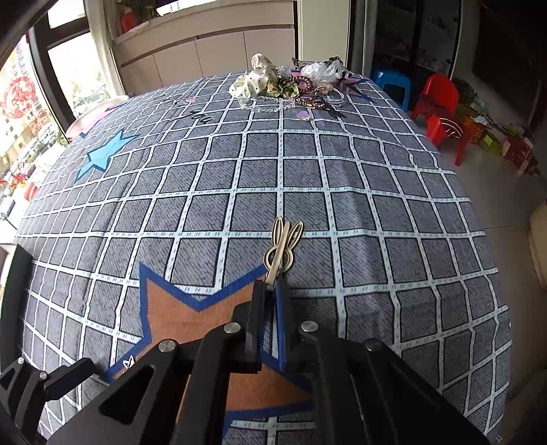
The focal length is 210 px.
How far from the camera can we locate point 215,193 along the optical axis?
0.573 ft

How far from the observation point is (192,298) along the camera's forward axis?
12.8 centimetres

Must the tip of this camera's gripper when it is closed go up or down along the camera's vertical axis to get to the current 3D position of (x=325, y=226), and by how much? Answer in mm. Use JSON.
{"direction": "up", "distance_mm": 42}

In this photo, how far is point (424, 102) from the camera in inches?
35.11

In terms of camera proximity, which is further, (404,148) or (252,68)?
(252,68)

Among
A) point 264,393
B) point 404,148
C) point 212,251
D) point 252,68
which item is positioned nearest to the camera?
point 264,393

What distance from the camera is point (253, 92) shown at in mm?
274

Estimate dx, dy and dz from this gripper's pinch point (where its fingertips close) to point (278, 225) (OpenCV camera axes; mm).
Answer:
(7, -43, 25)

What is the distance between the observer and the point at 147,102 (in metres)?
0.349

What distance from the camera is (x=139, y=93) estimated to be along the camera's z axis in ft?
3.288

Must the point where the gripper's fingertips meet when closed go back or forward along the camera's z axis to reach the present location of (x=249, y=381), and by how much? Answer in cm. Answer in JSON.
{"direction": "back", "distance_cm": 3.0}

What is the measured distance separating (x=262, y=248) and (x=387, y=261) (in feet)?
0.297

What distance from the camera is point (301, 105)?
0.256 meters

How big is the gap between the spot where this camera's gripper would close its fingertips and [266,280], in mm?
8

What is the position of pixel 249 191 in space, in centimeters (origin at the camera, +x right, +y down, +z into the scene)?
(-1.5, -3.5, 17.3)

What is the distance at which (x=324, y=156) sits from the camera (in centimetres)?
19.3

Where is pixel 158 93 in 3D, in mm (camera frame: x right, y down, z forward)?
(-263, -339, 374)

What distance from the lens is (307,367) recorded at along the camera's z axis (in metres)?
0.066

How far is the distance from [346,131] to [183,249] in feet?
0.714

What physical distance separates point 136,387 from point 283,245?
0.120 m

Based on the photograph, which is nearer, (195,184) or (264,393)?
(264,393)

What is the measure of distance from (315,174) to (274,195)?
4.5 centimetres

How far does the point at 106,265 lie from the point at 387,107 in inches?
17.40

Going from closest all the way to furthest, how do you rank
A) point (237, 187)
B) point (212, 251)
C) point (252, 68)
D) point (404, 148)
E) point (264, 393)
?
point (264, 393) < point (212, 251) < point (237, 187) < point (404, 148) < point (252, 68)

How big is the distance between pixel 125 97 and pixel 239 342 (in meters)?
1.258

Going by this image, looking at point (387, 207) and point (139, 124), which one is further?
point (139, 124)

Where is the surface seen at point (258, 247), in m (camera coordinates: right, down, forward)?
(-0.007, 0.009, 0.146)
